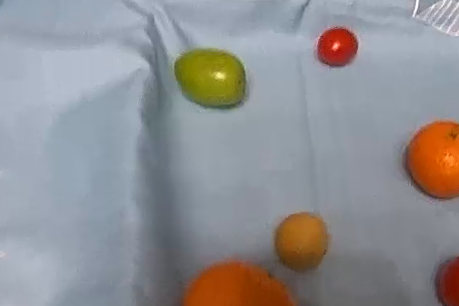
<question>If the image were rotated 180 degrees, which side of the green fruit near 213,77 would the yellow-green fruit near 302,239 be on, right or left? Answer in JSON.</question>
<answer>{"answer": "left"}</answer>
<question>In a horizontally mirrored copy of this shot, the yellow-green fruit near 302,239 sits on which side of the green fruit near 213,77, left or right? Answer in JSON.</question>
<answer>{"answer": "left"}</answer>
